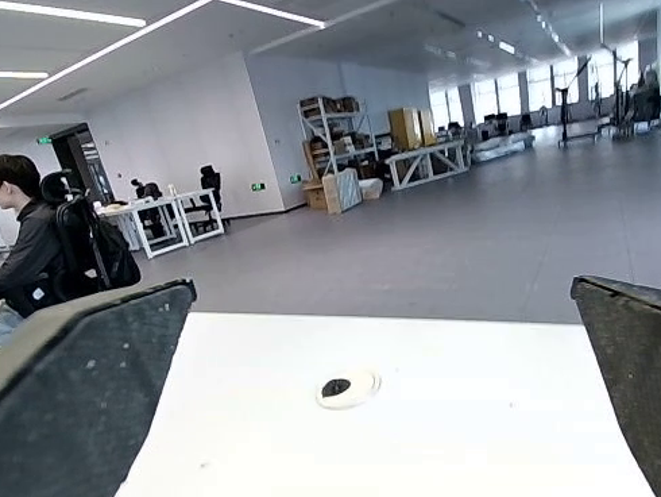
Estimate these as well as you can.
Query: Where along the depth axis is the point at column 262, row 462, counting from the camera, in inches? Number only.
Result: 12.1
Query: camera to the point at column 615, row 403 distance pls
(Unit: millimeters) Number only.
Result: 76
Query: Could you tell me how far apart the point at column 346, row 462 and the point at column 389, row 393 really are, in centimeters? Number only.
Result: 7.7
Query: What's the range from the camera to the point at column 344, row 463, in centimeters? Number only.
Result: 28.2
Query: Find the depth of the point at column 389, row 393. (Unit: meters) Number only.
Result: 0.345
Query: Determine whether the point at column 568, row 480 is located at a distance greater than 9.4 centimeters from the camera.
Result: yes
